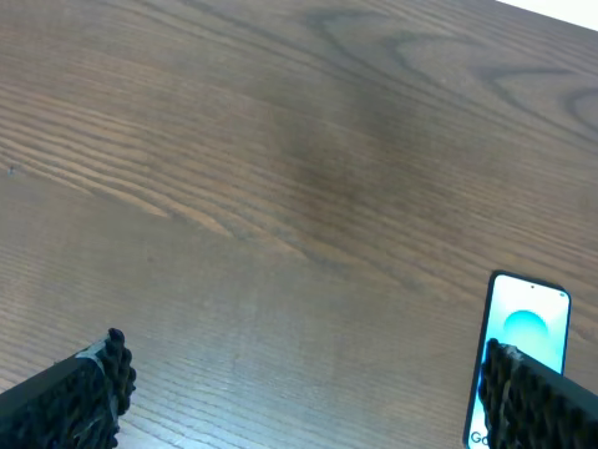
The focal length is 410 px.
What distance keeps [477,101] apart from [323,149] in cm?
17.6

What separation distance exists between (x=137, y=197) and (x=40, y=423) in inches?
12.94

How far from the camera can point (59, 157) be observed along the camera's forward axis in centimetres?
38.6

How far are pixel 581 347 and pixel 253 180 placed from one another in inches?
13.50

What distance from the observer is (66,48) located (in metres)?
0.415

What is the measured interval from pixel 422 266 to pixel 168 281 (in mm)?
232

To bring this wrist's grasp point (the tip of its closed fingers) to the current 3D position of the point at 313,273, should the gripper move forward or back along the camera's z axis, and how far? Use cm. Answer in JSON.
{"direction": "forward", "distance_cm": 27.4}

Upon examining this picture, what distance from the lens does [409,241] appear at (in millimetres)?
381

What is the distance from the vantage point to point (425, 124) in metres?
0.413

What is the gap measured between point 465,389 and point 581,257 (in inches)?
6.93

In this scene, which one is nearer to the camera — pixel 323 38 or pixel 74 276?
pixel 74 276

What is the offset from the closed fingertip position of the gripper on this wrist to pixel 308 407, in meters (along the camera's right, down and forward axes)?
(0.006, 0.121, 0.246)

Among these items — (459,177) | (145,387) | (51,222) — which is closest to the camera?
(145,387)

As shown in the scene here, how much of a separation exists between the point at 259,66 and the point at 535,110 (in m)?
0.296

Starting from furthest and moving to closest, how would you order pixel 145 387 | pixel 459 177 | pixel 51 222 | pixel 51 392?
1. pixel 459 177
2. pixel 51 222
3. pixel 145 387
4. pixel 51 392

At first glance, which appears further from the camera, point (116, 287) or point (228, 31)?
point (228, 31)

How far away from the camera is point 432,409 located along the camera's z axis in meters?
0.345

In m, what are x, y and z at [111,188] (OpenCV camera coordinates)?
(-0.174, -0.033, 0.380)

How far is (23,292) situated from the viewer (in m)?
0.354

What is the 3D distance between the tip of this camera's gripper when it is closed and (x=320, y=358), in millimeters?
270

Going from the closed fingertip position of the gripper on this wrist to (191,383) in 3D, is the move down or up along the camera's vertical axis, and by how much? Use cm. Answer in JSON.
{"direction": "down", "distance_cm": 10.0}

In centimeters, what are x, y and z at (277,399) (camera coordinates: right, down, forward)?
(-1.8, 14.8, 34.2)

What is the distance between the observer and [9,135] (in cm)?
38.9

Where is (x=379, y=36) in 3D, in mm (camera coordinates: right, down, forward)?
(88, -204, 437)

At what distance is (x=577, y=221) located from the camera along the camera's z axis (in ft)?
1.295

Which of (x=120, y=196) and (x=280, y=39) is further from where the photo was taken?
(x=280, y=39)

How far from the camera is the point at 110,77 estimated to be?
40.9 centimetres
